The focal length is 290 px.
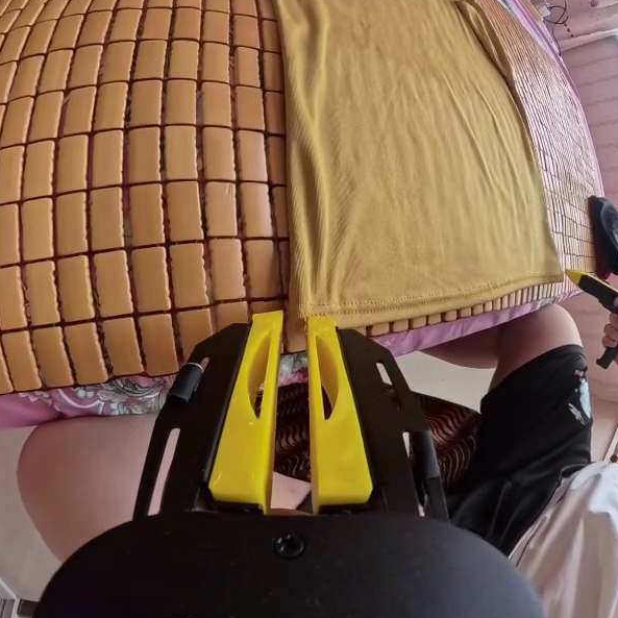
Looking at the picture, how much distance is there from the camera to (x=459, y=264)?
28.8 cm

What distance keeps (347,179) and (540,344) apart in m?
0.49

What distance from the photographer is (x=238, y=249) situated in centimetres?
18.5

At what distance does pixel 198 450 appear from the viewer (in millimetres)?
66

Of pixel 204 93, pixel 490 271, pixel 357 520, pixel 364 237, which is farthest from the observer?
pixel 490 271

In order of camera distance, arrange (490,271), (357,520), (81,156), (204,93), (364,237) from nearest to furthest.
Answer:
(357,520) → (81,156) → (204,93) → (364,237) → (490,271)

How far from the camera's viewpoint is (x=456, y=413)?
483mm

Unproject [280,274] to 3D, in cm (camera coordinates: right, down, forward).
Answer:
(-2.0, -2.4, 20.3)

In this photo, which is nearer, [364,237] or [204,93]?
[204,93]

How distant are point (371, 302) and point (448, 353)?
51.3 cm

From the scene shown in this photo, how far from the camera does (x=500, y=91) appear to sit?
36.0 centimetres

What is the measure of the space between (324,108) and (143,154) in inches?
5.83

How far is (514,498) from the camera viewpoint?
27.1 centimetres

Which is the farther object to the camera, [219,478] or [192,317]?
[192,317]

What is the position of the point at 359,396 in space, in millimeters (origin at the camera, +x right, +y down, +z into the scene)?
(15, 26, 85)

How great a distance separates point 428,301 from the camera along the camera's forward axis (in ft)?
0.88

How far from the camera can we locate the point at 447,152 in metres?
0.28

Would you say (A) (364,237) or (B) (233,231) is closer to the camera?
(B) (233,231)

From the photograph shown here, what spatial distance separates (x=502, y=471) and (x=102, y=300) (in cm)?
48.5

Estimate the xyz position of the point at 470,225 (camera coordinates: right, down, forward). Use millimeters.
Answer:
(184, -95, 298)

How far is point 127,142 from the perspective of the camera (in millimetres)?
148

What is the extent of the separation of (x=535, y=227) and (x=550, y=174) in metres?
0.20

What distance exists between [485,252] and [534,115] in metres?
0.46
